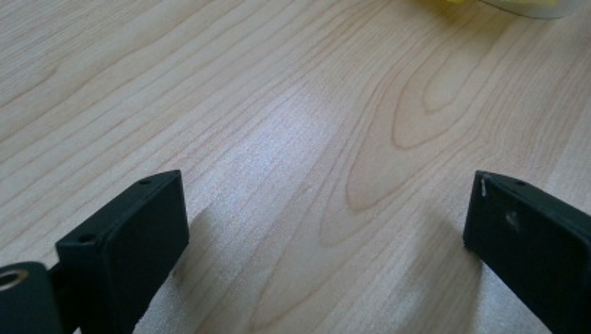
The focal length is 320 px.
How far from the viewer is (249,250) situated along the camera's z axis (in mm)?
96

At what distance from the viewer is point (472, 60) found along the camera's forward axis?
13.5 cm

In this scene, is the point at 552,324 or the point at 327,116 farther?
the point at 327,116

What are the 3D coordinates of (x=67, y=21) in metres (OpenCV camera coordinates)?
(-0.105, -0.067, 0.144)

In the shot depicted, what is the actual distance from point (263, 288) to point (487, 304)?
0.064 metres

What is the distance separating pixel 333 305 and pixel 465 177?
6.3cm

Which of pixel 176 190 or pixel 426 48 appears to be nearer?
pixel 176 190

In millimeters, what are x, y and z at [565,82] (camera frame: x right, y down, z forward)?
(112, -35, 129)

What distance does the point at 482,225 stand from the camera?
8.0 centimetres

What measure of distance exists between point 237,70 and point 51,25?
9.1 centimetres

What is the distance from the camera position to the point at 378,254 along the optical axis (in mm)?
96

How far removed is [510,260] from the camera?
0.234 ft

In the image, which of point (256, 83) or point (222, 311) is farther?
point (256, 83)

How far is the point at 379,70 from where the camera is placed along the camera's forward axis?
0.131 meters

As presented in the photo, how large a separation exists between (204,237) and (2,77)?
112 millimetres

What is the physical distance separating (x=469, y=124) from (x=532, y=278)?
68 mm

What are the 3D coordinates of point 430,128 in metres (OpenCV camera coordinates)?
(0.050, -0.014, 0.118)

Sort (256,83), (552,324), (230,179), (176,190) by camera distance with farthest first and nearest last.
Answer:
(256,83)
(230,179)
(176,190)
(552,324)

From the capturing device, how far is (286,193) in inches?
4.13

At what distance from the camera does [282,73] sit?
130 millimetres

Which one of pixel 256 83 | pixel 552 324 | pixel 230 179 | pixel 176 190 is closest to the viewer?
pixel 552 324

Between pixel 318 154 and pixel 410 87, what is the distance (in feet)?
0.161

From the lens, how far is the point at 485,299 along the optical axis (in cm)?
9.0
